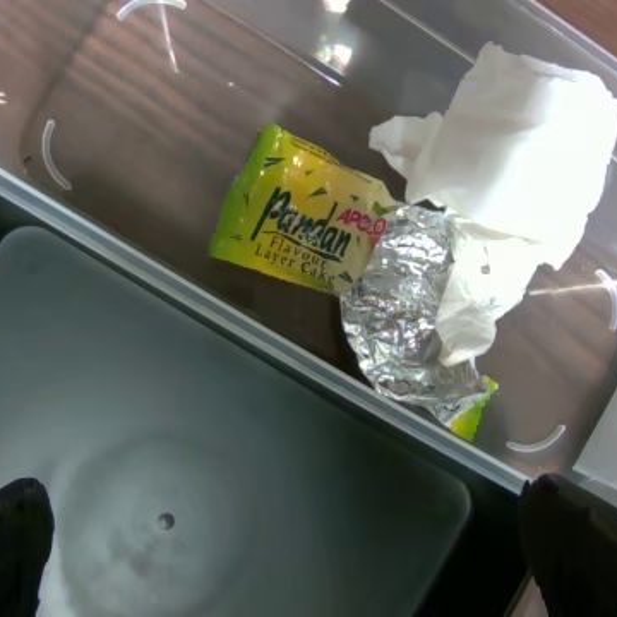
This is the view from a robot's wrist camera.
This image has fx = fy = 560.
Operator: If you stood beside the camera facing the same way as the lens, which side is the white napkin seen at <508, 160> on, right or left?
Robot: right
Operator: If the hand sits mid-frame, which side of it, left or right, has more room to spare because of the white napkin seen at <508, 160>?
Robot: left
